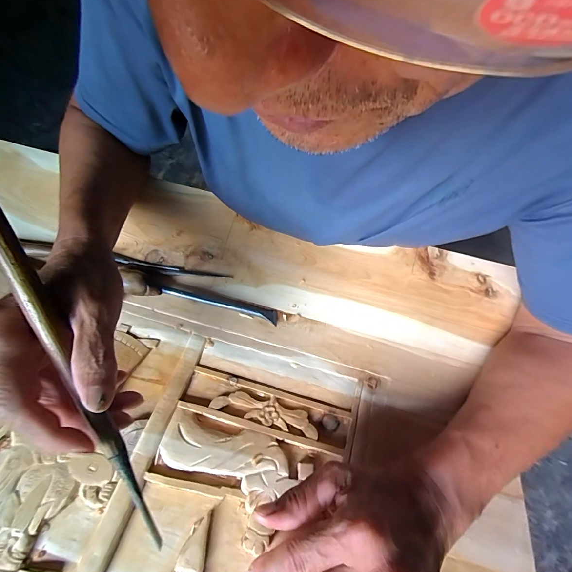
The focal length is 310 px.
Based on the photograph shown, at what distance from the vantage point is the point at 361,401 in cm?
32.8

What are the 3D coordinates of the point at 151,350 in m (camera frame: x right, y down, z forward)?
(-0.145, 0.070, 0.333)

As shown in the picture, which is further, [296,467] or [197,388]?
[197,388]

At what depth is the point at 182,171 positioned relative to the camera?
43.75 inches

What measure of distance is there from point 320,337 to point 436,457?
15.3 cm

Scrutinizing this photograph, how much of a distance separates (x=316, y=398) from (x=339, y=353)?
57 mm

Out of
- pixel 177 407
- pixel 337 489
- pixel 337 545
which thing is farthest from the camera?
pixel 177 407

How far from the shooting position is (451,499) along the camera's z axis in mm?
241

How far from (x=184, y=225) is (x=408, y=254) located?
28.1 cm

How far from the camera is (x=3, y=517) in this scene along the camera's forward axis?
0.23 metres

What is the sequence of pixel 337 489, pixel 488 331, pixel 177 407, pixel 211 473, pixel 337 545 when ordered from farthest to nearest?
pixel 488 331 → pixel 177 407 → pixel 211 473 → pixel 337 489 → pixel 337 545

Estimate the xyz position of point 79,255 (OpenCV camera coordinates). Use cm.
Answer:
(-14.8, -2.1, 21.8)

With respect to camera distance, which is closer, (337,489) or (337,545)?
(337,545)

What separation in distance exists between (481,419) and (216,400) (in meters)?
0.24

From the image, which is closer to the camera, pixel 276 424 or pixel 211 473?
pixel 211 473

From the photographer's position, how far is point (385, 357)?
35.5cm

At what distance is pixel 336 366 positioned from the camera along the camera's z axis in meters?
0.35

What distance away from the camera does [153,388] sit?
31.2cm

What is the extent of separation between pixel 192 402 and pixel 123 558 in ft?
0.39

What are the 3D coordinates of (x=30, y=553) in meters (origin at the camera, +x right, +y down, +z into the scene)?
(-0.192, 0.201, 0.229)

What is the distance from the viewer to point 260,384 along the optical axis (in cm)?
32.6

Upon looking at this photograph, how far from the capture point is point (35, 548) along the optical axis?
0.23 meters

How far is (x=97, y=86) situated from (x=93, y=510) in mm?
375
